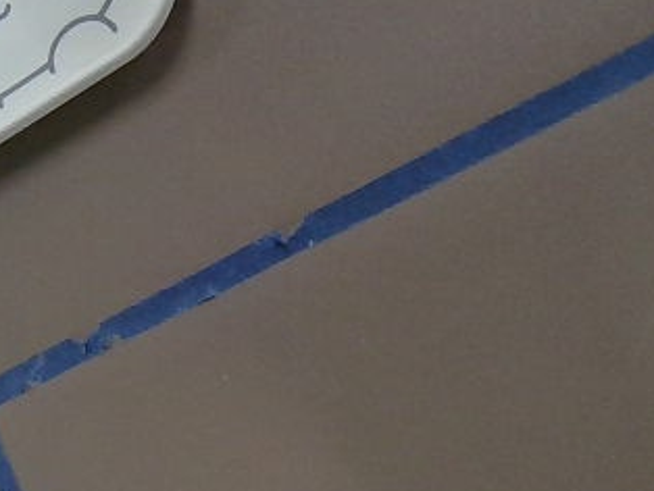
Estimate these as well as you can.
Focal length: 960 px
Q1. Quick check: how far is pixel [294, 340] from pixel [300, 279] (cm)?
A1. 1.9

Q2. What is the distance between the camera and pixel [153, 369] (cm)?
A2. 31.5

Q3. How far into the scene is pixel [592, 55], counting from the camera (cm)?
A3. 28.4

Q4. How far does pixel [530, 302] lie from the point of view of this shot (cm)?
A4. 28.6

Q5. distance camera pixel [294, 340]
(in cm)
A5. 30.3

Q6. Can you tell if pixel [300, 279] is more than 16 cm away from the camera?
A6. yes

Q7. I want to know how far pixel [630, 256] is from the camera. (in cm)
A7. 28.0

